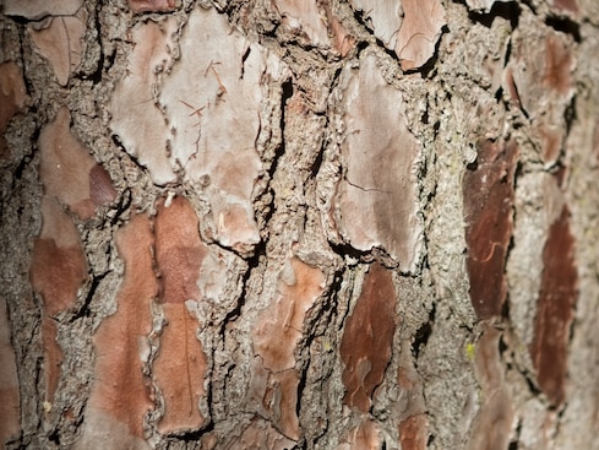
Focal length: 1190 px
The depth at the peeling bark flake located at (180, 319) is 59.7 cm.
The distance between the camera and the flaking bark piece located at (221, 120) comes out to 59.2 cm.
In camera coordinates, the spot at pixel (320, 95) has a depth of 61.0 cm.
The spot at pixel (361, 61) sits 61.8 cm from the camera.
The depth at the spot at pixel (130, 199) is 59.1 cm.
